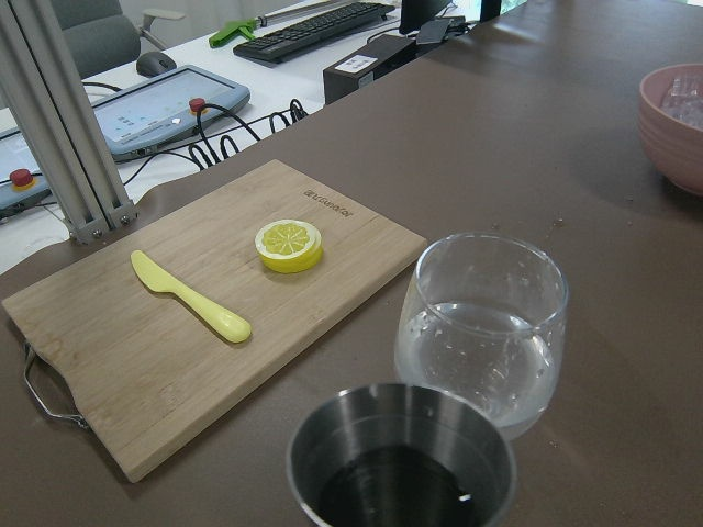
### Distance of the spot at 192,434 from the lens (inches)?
14.8

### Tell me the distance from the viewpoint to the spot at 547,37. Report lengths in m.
0.939

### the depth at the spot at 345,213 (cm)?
55.0

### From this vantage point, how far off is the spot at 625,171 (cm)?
61.4

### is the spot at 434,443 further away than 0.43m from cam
nope

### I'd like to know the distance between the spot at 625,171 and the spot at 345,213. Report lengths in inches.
13.7

